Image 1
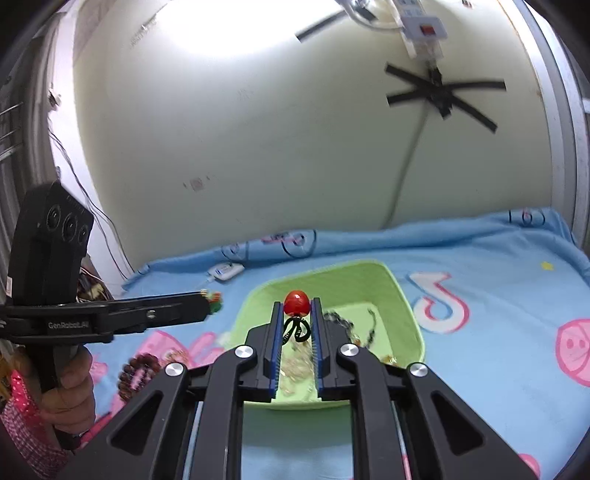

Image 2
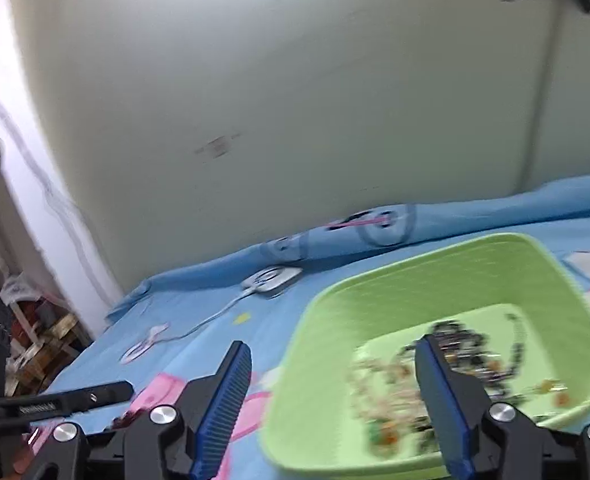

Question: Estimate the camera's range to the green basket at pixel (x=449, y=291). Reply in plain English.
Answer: The green basket at pixel (x=449, y=291) sits about 9.6 in away.

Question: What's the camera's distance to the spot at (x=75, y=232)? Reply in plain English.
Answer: I'd say 31.0 in.

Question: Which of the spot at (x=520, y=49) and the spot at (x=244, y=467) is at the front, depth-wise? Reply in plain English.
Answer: the spot at (x=244, y=467)

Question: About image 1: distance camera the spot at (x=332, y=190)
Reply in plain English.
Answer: 14.8 in from the camera.

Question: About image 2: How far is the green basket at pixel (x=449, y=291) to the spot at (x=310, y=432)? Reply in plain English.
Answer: Best guess: 5.8 in.

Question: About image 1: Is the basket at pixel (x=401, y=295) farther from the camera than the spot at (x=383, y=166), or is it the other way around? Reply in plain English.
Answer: The spot at (x=383, y=166) sits farther back.

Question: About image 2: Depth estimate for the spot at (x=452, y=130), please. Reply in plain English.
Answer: Somewhere near 13.1 in.

